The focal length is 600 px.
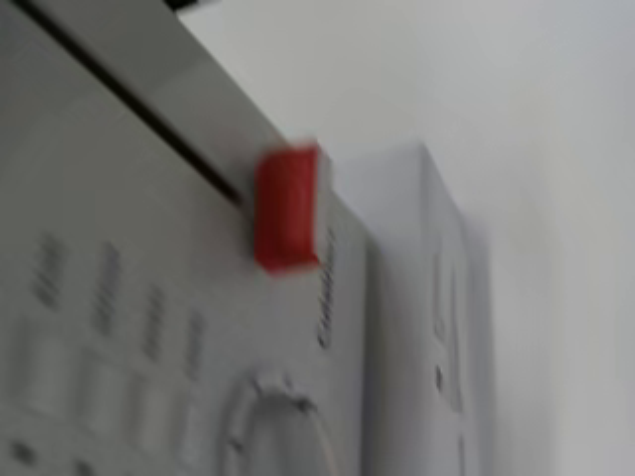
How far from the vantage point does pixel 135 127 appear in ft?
0.441

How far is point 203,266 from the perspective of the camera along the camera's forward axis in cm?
14.7

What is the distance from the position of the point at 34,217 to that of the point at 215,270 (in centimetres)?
5.1

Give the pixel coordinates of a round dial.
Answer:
[278,425]

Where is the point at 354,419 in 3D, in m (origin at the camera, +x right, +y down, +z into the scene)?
(0.012, 0.063, 0.210)

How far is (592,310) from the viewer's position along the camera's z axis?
26.5 centimetres

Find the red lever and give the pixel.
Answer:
(288, 209)

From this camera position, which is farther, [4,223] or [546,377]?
[546,377]

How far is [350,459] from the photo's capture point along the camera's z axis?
0.203 m

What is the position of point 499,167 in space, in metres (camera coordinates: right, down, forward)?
(0.094, -0.037, 0.317)

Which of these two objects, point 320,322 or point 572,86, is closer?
point 320,322

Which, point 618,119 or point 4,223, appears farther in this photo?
point 618,119

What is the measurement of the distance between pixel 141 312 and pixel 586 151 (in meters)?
0.246

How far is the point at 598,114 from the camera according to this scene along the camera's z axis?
11.93 inches

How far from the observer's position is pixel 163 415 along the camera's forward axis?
0.421 feet

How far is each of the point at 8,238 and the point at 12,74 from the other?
0.100 ft

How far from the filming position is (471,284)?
0.295 m

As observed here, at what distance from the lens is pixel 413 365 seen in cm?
22.3

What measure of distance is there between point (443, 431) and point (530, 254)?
10.6cm
